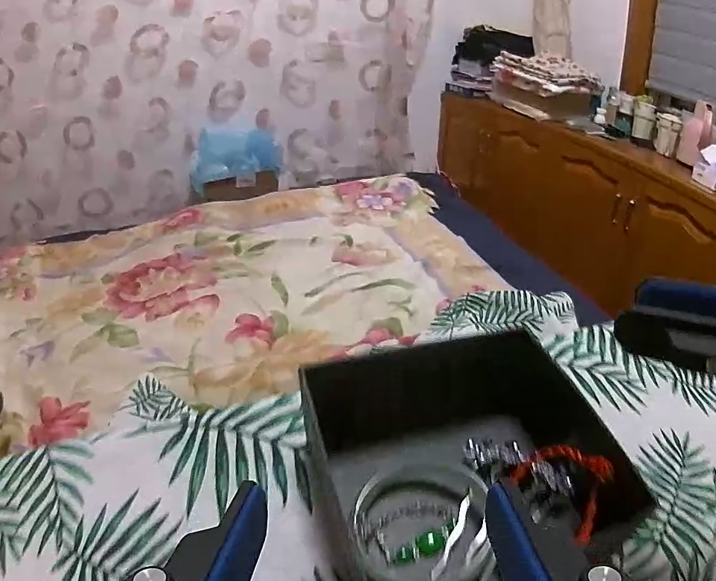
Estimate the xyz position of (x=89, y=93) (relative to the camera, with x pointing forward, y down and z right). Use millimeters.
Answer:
(1517, -850, -1076)

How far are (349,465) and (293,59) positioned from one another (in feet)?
6.369

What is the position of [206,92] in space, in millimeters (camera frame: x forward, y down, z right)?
(1746, -856, -632)

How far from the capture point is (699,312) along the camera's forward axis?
14.0 cm

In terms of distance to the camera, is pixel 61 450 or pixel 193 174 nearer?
pixel 61 450

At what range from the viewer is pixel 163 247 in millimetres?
1115

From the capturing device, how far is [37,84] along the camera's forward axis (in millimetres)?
1394

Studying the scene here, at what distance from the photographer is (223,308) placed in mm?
877

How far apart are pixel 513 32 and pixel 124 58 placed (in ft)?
5.658

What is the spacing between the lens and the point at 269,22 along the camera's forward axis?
168.4 centimetres

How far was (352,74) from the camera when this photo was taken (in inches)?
74.61

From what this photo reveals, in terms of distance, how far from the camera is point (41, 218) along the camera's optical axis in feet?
5.421

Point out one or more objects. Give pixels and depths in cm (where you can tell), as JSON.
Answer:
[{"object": "floral bedspread", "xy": [229, 284], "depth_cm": 95.9}, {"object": "wooden dresser", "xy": [639, 224], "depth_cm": 122.5}, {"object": "open black box", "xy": [454, 381], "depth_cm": 24.3}, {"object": "silver bangle", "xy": [368, 497]}, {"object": "red cord bracelet", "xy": [567, 469]}, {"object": "palm-leaf cloth", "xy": [81, 536], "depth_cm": 18.7}]

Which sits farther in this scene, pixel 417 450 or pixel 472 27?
pixel 472 27

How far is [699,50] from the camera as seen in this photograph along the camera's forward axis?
3.982ft

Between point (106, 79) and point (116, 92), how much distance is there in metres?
0.076

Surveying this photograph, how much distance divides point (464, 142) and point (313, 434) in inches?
81.43

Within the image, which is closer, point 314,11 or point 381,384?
point 381,384
